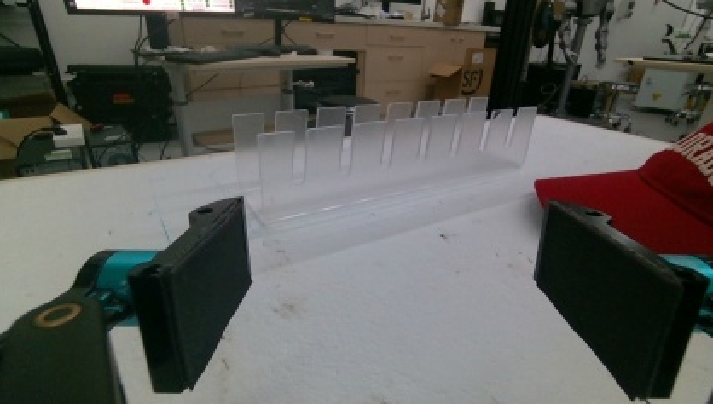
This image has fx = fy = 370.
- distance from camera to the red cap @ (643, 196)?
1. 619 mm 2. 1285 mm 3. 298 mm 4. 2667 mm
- 3
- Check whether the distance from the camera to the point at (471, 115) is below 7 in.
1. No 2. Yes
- 1
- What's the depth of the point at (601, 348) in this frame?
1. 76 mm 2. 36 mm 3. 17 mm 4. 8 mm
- 1
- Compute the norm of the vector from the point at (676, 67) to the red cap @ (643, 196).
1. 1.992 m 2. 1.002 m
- 1
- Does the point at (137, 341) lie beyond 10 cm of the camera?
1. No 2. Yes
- 2
